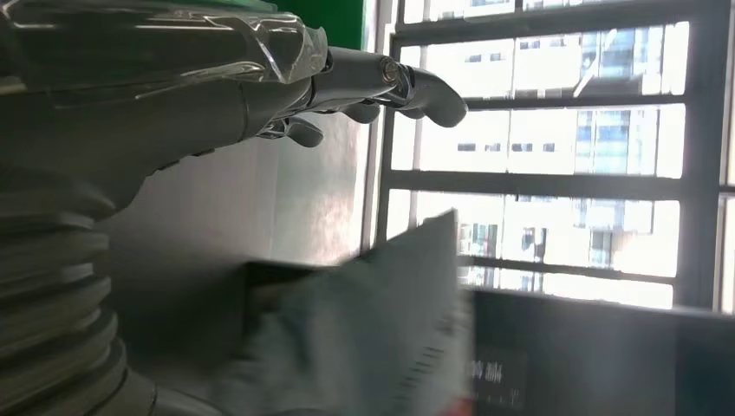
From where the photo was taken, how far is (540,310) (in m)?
0.303

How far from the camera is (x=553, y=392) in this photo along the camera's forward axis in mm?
294

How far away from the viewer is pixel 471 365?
316 millimetres

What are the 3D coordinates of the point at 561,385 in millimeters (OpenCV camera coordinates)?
(151, 138, 293)

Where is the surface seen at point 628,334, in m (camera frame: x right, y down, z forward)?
(0.197, 0.093, 0.281)

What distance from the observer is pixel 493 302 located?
1.035ft

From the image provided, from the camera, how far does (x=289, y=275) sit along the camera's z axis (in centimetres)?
39.3

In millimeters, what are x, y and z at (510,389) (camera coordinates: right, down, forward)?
(115, 146, 304)

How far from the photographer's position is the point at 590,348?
288 mm

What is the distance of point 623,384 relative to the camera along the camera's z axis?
0.280 meters

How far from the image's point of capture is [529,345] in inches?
11.93

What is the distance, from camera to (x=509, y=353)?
1.008 ft
